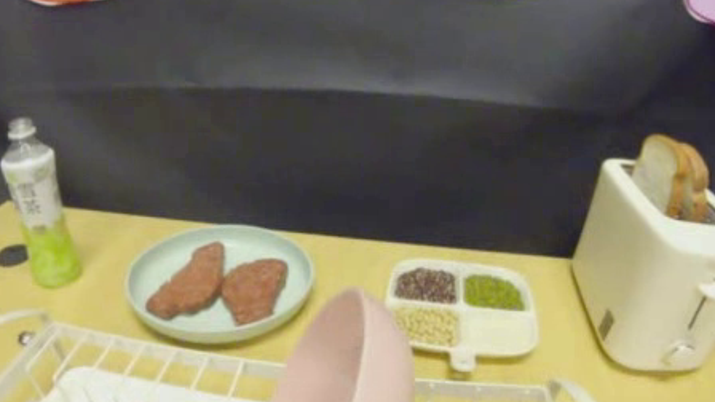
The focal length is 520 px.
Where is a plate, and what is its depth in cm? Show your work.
Position in the image: (252, 243)
Opposite edges: (126, 284), (312, 284)
Size in pixels = 312 - 126 = 186 px
Real size ≈ 20.8 cm
Depth = focal length × real size / size in pixels = 520 × 20.8 / 186 = 58.2 cm
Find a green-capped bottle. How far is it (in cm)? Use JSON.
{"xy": [32, 160], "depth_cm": 47.6}
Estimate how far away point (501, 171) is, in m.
0.691
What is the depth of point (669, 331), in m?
0.395
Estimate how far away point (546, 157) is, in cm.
67.2
